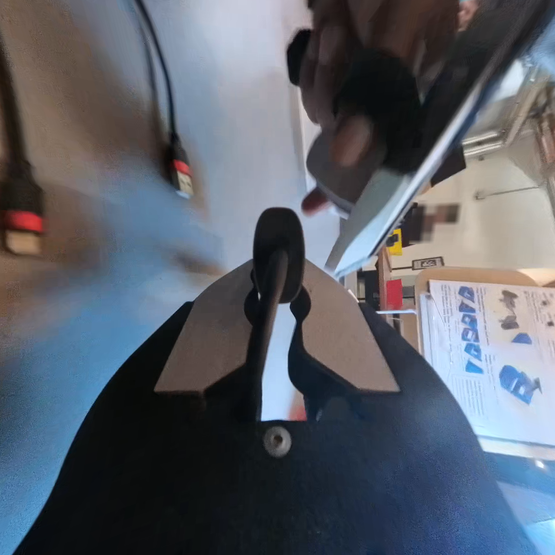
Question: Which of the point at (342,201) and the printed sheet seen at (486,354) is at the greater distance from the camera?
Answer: The printed sheet seen at (486,354)

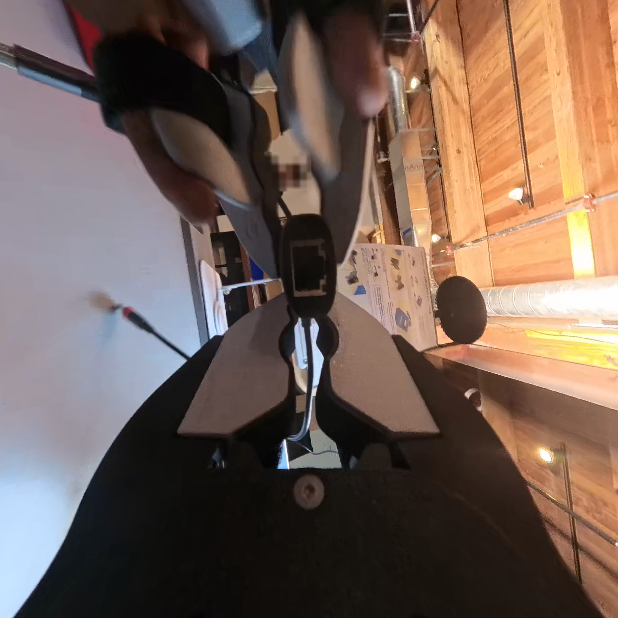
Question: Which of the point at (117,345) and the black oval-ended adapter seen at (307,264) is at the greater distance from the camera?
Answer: The point at (117,345)

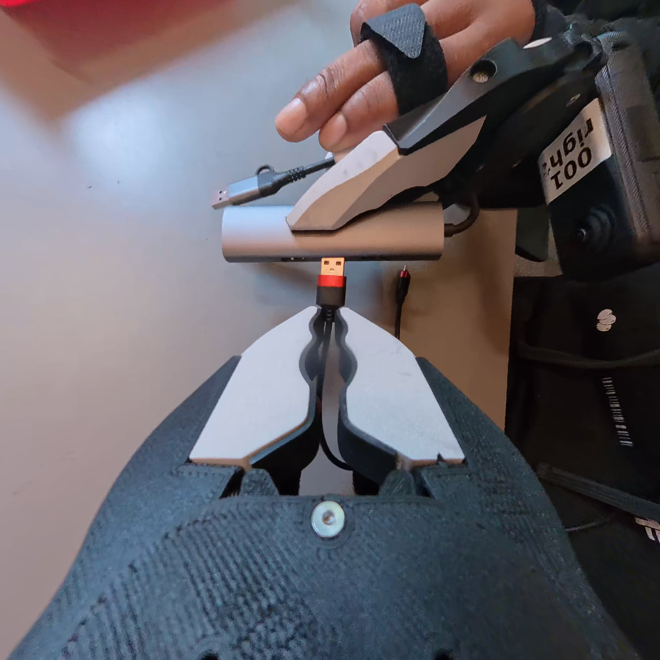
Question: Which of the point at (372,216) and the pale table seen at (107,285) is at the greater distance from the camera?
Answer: The pale table seen at (107,285)

